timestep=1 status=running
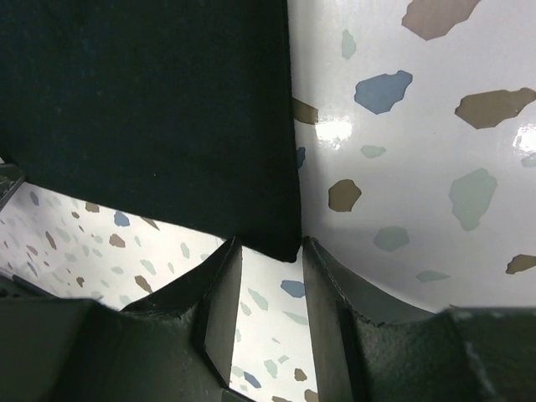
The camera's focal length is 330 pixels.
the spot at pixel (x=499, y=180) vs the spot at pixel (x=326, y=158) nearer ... The spot at pixel (x=499, y=180).
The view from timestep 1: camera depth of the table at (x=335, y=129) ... 121 mm.
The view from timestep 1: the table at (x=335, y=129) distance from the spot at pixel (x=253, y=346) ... 154 mm.
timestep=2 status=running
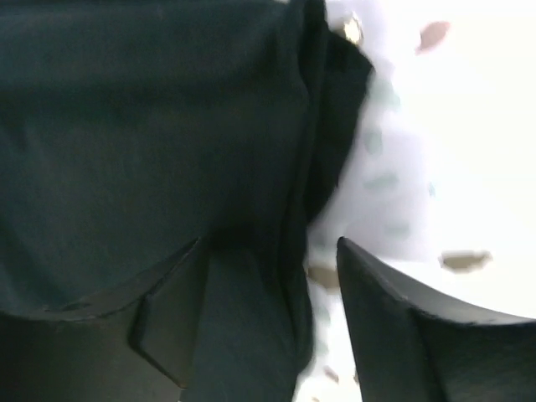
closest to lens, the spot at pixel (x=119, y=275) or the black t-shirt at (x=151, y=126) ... The black t-shirt at (x=151, y=126).
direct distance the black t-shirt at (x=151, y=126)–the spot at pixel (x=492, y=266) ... 156 mm.
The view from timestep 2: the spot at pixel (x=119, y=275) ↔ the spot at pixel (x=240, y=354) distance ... 77 mm.
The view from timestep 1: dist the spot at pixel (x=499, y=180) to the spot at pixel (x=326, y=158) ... 57 mm.
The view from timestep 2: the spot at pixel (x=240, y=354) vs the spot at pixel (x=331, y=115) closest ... The spot at pixel (x=331, y=115).
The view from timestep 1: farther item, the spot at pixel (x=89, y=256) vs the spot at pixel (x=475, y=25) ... The spot at pixel (x=89, y=256).
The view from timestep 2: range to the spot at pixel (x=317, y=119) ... 126 mm.
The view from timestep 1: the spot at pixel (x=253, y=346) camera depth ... 212 mm.
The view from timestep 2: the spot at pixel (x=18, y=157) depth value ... 165 mm.
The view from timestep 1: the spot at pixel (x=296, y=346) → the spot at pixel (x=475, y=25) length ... 171 mm.
